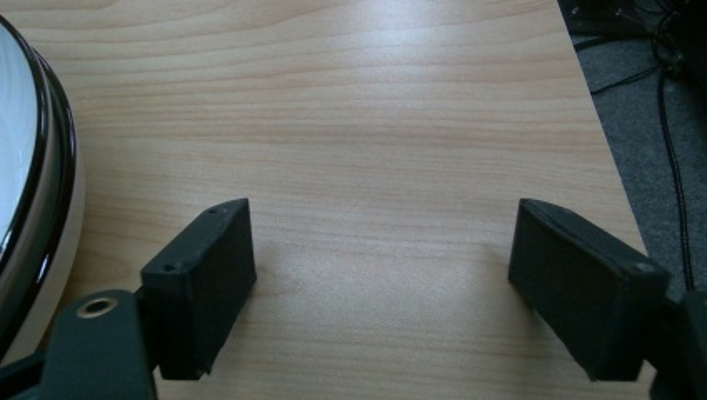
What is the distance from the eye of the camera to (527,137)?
0.420ft

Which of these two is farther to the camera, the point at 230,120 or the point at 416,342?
the point at 230,120

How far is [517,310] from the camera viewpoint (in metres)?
0.099

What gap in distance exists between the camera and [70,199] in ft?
0.263

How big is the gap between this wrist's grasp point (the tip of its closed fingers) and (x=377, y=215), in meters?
0.002

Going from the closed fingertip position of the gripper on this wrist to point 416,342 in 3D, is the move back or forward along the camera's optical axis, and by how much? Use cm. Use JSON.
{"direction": "back", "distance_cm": 1.7}

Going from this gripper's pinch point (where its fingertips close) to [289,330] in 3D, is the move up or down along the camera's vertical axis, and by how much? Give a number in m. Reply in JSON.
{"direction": "down", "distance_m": 0.028}

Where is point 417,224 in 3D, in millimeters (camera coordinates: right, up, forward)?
(20, -8, 112)

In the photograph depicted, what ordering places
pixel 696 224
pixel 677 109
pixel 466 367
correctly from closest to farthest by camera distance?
pixel 466 367 → pixel 696 224 → pixel 677 109

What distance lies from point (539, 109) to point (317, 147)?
0.084 meters

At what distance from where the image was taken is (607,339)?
0.202 feet

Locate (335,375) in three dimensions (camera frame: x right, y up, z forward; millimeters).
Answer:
(-4, -44, 91)

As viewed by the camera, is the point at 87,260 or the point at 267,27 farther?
the point at 267,27

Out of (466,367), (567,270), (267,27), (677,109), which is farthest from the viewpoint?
(677,109)

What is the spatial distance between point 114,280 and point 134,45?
104 mm

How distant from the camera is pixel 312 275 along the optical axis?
0.104 metres

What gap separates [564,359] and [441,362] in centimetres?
3.2

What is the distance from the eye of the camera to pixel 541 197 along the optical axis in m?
0.116

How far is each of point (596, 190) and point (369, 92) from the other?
85 mm

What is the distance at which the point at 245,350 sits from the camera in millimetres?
94

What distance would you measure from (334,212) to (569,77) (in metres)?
0.110

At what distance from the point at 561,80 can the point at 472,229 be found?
0.078m

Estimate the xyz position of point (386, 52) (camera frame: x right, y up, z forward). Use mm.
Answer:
(14, 61, 150)

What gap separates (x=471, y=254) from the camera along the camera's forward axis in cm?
10.7

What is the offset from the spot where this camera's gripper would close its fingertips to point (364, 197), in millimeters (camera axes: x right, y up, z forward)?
(-5, 7, 4)

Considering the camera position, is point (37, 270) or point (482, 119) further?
point (482, 119)

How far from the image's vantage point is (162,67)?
146 mm
